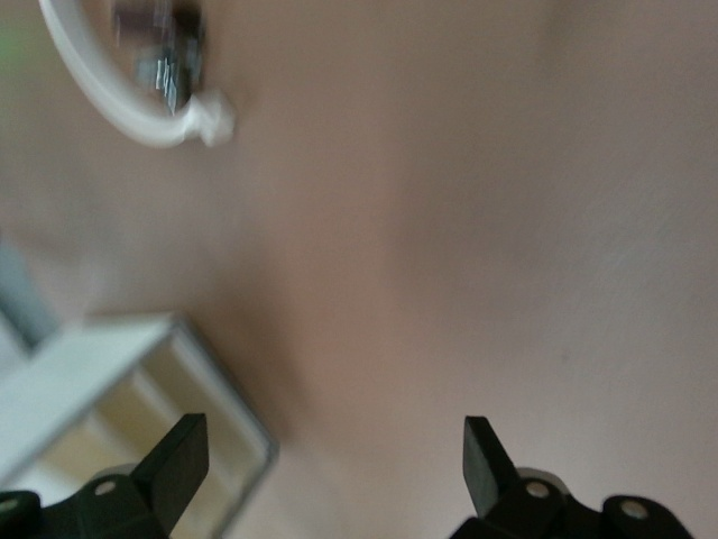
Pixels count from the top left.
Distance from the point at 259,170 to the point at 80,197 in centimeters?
about 30.3 centimetres

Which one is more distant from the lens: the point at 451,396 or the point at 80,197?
the point at 80,197

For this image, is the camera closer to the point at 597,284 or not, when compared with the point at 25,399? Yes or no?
yes

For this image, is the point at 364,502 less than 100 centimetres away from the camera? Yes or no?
yes

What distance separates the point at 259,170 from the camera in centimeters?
about 35.1 centimetres

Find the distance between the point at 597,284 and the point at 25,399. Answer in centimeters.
about 64.2 centimetres

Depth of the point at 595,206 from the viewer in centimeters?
about 24.5 centimetres

